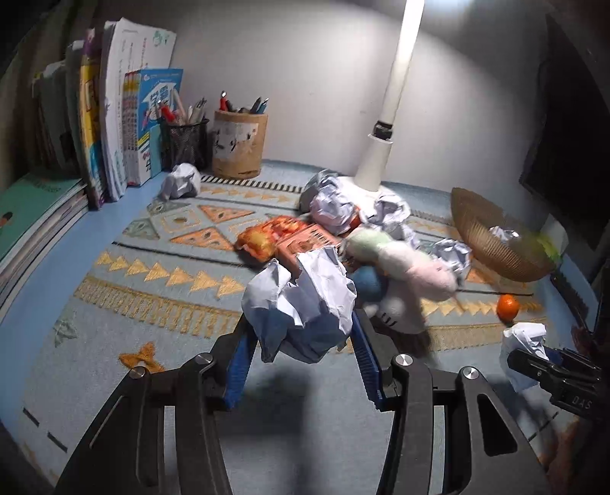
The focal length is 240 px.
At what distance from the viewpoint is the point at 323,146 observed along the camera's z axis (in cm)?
43.7

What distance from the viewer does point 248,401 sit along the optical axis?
135 mm

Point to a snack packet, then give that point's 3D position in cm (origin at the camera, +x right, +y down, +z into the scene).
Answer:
(267, 236), at (-3.6, -1.8, 23.8)

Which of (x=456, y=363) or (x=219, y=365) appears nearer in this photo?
(x=219, y=365)

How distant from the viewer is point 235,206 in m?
0.322

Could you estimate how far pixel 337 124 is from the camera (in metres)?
0.407

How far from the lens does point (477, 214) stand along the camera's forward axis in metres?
0.424

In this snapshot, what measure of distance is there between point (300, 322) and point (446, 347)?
189mm

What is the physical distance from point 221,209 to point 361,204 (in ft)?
0.698

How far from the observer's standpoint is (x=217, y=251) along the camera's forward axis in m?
0.243

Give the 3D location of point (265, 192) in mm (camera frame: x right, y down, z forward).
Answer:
(-59, -100, 368)

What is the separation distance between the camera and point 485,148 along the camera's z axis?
15.58 inches

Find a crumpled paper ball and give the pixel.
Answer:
[301,305]

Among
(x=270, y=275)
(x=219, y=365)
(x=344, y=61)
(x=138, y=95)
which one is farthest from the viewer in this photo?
(x=344, y=61)

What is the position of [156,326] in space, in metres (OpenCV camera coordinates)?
(-0.121, 0.060, 0.161)

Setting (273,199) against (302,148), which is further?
(302,148)

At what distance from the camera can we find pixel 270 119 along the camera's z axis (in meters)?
0.404

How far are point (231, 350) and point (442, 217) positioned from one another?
49.6cm

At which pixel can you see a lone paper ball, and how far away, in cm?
(181,185), 30.1 cm

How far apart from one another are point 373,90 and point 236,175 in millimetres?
310
